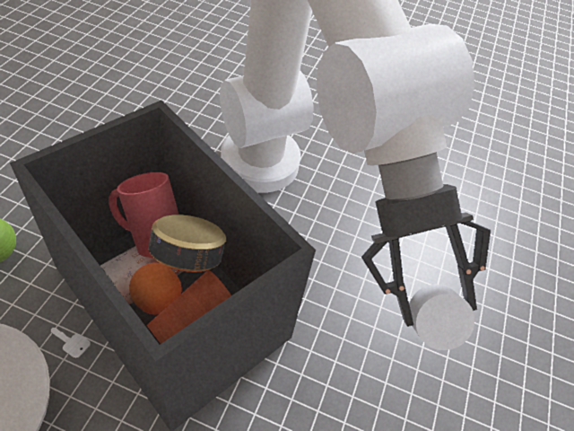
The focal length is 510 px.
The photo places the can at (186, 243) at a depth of 55.1 cm.
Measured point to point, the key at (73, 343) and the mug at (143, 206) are 21.4 cm apart.
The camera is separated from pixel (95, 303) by 59.3 cm.
